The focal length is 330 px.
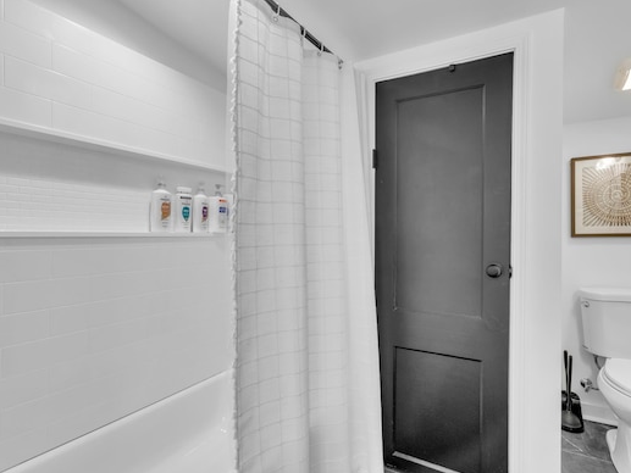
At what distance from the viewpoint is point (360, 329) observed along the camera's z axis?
1585 mm

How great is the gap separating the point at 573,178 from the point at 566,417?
1700mm

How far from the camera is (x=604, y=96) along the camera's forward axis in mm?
1917

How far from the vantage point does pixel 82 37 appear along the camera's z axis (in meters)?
1.37

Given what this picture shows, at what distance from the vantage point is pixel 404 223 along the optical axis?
5.56 ft

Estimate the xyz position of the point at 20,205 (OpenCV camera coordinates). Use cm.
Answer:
(-103, -11, 122)

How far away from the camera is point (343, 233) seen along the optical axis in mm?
1577

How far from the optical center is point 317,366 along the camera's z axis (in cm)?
142

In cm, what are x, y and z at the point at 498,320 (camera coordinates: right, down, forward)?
(85, 39, 144)

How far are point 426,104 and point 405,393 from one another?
151cm

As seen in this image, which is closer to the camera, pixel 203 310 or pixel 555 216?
pixel 555 216

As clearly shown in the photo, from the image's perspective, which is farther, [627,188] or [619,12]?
[627,188]

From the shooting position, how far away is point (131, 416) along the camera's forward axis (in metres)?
1.51

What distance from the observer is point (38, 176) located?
1.27m

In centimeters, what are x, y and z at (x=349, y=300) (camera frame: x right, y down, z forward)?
(18, 32, 160)

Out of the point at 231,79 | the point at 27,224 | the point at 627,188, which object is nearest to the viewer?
the point at 231,79

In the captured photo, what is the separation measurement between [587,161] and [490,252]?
62.2 inches

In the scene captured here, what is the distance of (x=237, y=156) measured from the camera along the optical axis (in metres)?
1.04

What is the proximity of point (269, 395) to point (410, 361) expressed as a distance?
87cm

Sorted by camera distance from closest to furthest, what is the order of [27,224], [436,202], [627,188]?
[27,224]
[436,202]
[627,188]

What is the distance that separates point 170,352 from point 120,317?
0.34 metres

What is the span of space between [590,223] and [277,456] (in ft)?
8.41

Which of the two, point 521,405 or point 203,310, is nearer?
point 521,405
